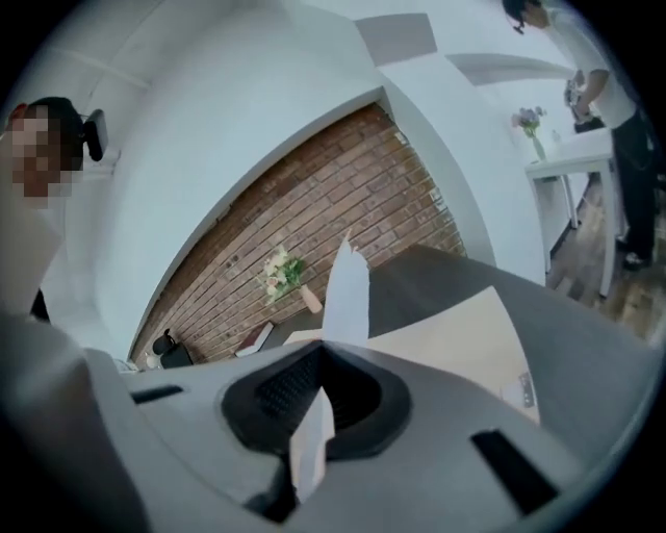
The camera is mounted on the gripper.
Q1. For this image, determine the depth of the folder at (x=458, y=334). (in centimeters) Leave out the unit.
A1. 19.1

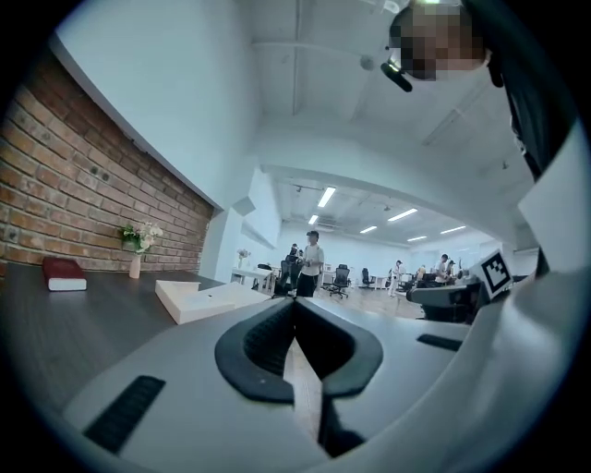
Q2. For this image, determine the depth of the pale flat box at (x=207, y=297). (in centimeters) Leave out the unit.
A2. 61.8

